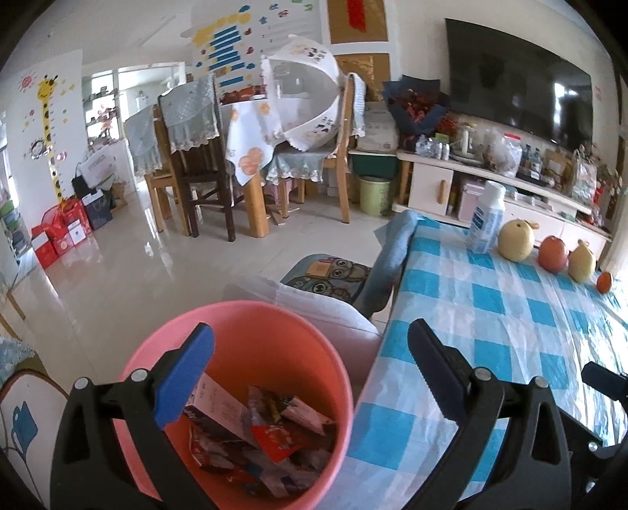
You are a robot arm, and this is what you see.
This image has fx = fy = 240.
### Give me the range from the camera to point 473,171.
Approximately 105.5 centimetres.

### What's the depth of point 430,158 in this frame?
113.9 centimetres from the camera.

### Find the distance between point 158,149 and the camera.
Looks like 109.5 centimetres.

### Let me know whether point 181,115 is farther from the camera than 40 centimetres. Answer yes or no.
Yes.

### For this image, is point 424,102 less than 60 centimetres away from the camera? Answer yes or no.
No.

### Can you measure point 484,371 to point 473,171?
Close to 140.2 centimetres.

